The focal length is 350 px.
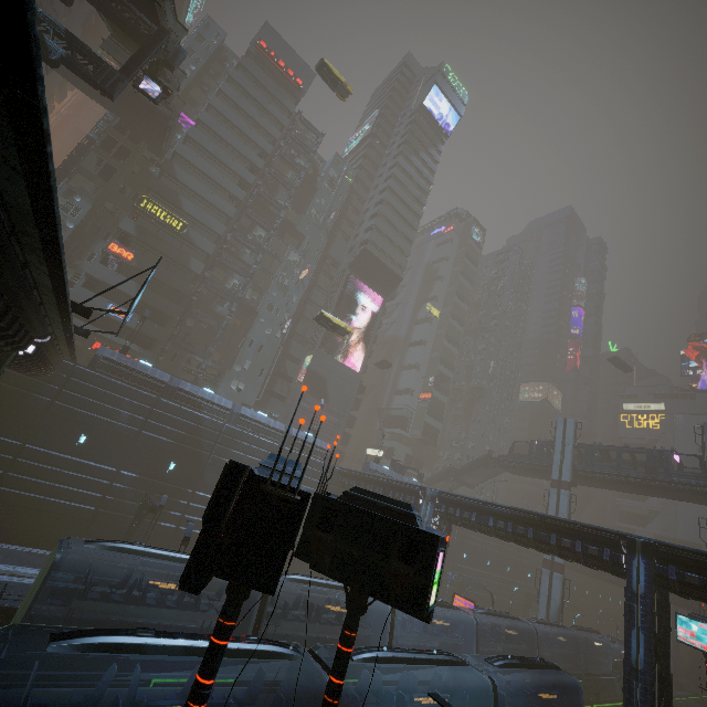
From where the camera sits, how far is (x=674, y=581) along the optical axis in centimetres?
1636

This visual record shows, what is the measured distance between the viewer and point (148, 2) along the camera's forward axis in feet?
66.2

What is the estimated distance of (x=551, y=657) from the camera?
32.0 meters

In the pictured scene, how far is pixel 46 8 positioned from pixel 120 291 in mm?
25362

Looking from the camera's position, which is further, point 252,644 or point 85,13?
point 85,13

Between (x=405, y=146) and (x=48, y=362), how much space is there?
6559cm

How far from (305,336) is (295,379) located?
693cm

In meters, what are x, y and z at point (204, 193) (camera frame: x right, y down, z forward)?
(-18.14, -19.49, 43.16)

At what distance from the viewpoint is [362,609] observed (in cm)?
641

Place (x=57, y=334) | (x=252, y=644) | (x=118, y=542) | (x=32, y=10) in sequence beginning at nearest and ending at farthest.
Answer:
(x=32, y=10)
(x=252, y=644)
(x=118, y=542)
(x=57, y=334)

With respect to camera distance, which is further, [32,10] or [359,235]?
[359,235]

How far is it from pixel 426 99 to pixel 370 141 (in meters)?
14.0

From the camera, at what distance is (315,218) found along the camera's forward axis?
56.6 meters

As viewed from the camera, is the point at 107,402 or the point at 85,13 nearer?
the point at 107,402

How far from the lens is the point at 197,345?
44.8 meters

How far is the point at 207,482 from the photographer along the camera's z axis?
30766 millimetres

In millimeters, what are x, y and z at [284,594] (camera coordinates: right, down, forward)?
(-6192, 21647, 31703)

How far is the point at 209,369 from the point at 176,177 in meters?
23.0

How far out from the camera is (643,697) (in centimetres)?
1546

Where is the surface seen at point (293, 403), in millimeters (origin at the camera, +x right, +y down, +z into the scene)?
(-8351, 6972, 49031)

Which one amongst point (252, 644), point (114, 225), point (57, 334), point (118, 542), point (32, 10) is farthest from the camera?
point (114, 225)

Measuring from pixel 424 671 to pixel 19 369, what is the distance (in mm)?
28540

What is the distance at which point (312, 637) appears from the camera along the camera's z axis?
19.0m
